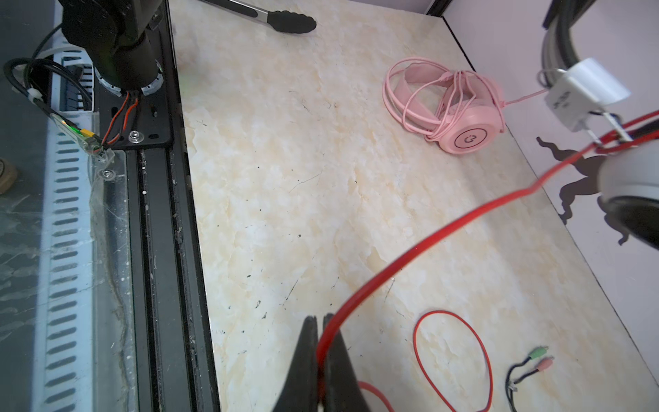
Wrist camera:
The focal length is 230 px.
[INFO] farther-by pixel [167, 112] vs pixel [154, 331]: 2.9 inches
[INFO] camera-to-pixel [177, 88] distance: 13.1 inches
[INFO] pixel [103, 121] depth (from camera): 10.7 inches
[INFO] viewer distance to pixel [276, 244]: 11.6 inches
